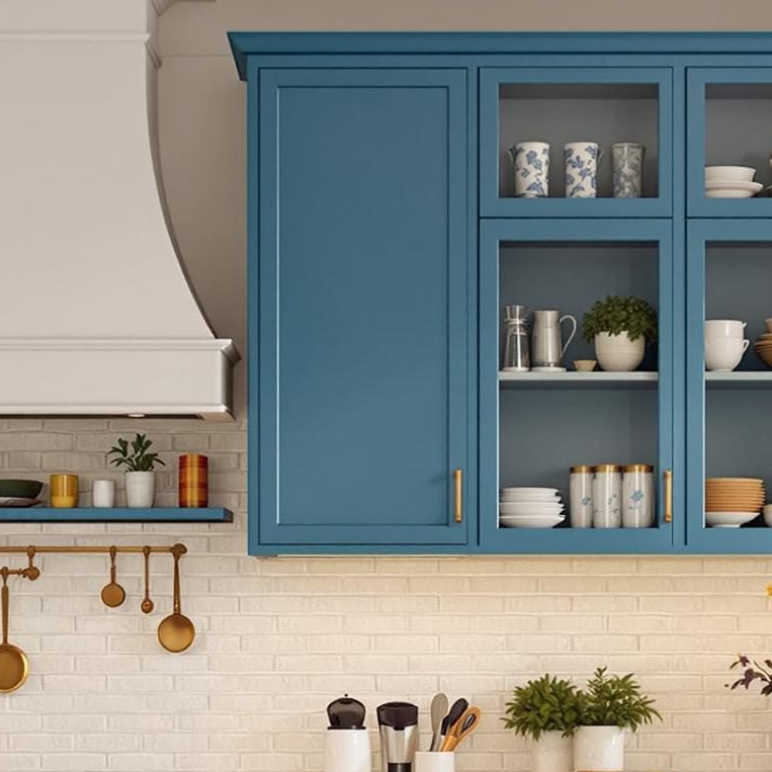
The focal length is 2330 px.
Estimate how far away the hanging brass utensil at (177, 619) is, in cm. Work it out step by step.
Edges: (177, 542), (177, 653)
True size ~ 30.8 cm
Apparent size = 653 - 542 = 111 px
Depth = focal length * true size / apparent size = 2330 * 30.8 / 111 = 646.5 cm
